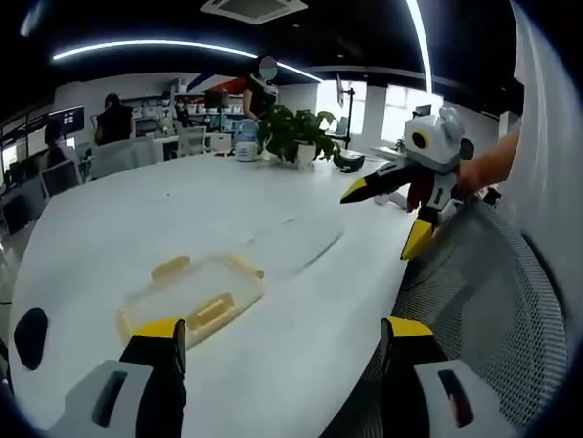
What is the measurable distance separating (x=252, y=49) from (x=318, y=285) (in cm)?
539.0

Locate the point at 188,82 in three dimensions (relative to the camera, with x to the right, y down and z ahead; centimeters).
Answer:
(-275.4, -366.4, 416.4)

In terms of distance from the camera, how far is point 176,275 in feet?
0.81

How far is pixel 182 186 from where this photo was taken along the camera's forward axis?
0.60 meters

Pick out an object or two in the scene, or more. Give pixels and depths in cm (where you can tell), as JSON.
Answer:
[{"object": "grey mesh chair", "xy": [491, 301]}, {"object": "white round table", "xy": [178, 232], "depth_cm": 35.5}]

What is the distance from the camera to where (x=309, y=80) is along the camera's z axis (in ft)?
17.18

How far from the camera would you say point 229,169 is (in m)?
0.83

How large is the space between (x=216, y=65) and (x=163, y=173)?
201.71 inches

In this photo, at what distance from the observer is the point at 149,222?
14.81 inches

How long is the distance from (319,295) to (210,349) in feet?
0.49

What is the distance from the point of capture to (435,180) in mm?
228

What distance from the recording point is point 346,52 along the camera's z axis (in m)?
3.55

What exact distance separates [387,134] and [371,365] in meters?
5.53

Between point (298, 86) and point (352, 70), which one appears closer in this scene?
point (352, 70)

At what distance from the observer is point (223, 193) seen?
0.56 m

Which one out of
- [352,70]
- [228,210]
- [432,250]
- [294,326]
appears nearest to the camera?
[294,326]

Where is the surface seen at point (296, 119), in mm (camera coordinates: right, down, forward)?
(22, -421, 805)

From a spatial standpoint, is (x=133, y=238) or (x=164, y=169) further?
(x=164, y=169)
